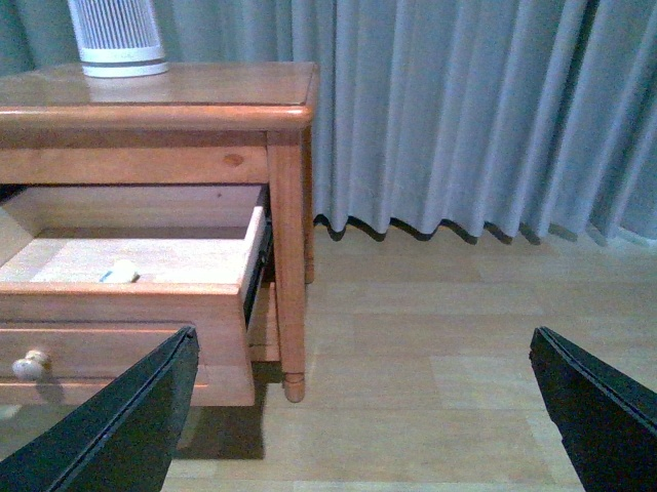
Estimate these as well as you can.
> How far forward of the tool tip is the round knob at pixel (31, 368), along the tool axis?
Approx. 0.168 m.
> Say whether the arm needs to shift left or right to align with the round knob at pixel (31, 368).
Going by the photo, left.
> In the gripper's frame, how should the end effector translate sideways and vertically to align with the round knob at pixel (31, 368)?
You'd move 0.259 m to the left and 0.186 m down.
